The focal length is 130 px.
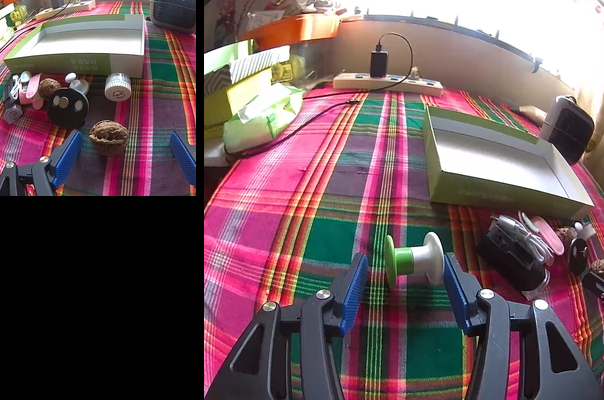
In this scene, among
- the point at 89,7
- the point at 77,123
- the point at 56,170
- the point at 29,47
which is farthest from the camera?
the point at 89,7

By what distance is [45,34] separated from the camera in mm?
294

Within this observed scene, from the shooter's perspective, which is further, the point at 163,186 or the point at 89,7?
the point at 89,7

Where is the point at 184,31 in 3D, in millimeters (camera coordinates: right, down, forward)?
(177, -145, 212)

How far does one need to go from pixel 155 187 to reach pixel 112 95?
0.097 m

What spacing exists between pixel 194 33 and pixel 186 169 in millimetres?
280

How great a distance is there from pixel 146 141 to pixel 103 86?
0.081 m

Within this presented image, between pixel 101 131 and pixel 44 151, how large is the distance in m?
0.070

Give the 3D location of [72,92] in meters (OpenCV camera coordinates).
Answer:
(-0.025, -0.005, 0.131)

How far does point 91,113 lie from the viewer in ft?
0.460

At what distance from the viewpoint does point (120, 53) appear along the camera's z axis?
136mm

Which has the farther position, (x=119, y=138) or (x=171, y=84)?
(x=171, y=84)

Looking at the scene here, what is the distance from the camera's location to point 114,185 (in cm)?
9.3

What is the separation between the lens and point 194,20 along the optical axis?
177 mm

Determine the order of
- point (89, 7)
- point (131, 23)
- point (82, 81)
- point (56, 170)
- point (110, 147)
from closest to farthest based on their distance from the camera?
1. point (56, 170)
2. point (110, 147)
3. point (82, 81)
4. point (131, 23)
5. point (89, 7)

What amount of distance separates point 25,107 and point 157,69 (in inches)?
7.40

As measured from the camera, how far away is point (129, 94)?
130 millimetres

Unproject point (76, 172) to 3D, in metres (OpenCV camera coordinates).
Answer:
(-0.022, 0.066, 0.105)

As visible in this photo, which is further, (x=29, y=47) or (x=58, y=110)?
(x=29, y=47)

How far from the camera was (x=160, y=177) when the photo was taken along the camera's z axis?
0.088 m

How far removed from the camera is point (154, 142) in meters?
0.108

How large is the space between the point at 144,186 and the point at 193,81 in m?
0.142

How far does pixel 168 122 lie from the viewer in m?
0.117
